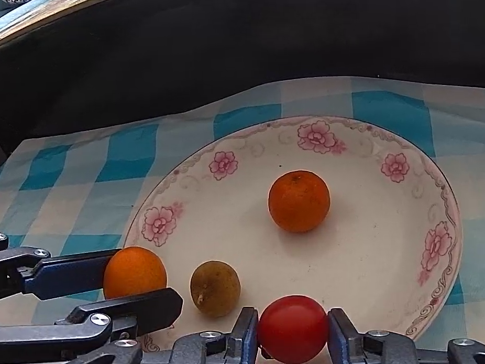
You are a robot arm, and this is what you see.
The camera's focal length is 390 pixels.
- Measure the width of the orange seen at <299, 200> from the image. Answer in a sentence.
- To grasp the orange seen at <299, 200>, the gripper must open about 3.5 cm.
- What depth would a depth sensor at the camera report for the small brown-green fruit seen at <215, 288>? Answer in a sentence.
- Along the camera's viewing axis, the small brown-green fruit seen at <215, 288> is 19.2 cm out.
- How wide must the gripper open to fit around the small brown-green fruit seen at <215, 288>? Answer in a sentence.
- Edge to edge, the small brown-green fruit seen at <215, 288> spans 2.7 cm.
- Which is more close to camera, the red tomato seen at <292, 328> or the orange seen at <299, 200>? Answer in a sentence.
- Of the red tomato seen at <292, 328> and the orange seen at <299, 200>, nearest the camera position is the red tomato.
